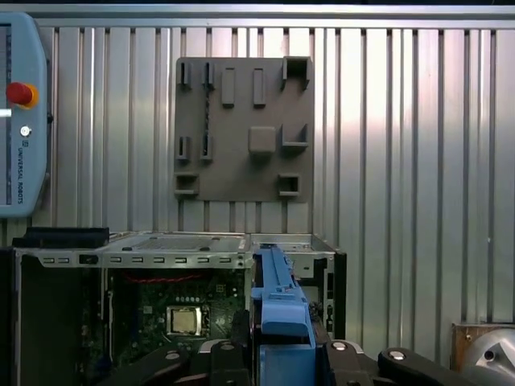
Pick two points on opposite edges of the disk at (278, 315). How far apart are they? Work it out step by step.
Actual size ~ 2.4 cm
Edge pixels: (254, 316), (310, 314)
Size in pixels = sqrt((310 - 254)**2 + (316 - 314)**2) = 56 px
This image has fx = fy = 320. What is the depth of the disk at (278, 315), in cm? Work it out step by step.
Depth = focal length * actual size / size in pixels = 320 * 2.4 / 56 = 13.7 cm
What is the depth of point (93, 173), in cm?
49.2
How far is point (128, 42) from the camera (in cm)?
49.0
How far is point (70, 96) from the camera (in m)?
0.492
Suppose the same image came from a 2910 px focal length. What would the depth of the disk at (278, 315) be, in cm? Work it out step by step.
Depth = focal length * actual size / size in pixels = 2910 * 2.4 / 56 = 124.7 cm
